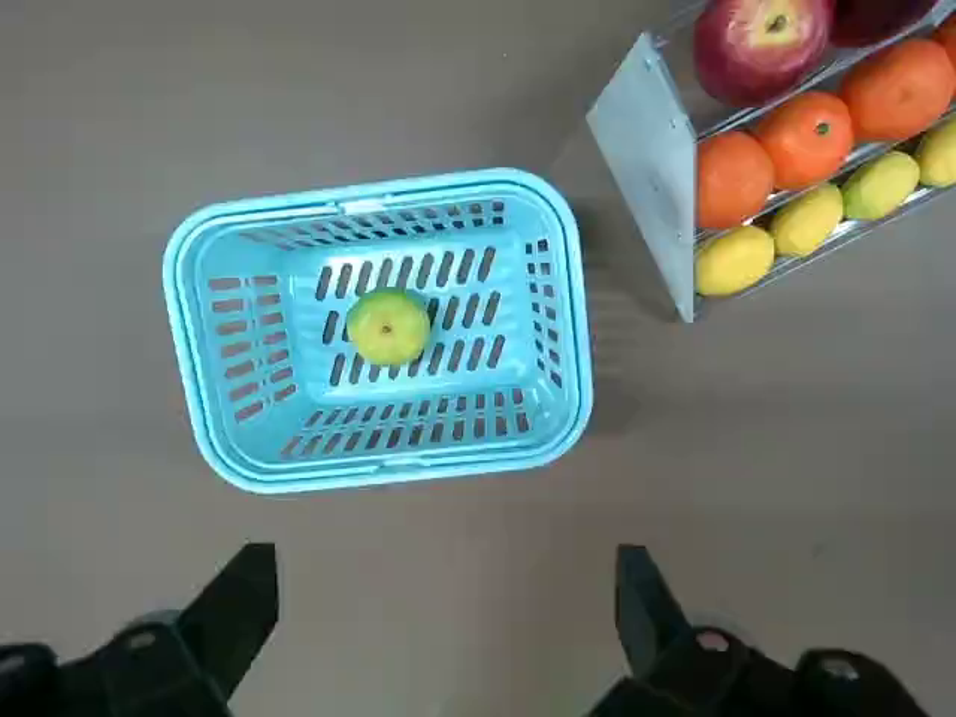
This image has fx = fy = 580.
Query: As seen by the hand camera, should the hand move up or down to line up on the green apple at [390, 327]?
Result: up
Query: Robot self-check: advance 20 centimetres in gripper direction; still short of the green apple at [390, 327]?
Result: yes
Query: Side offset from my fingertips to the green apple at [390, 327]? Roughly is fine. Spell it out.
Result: left: nine centimetres
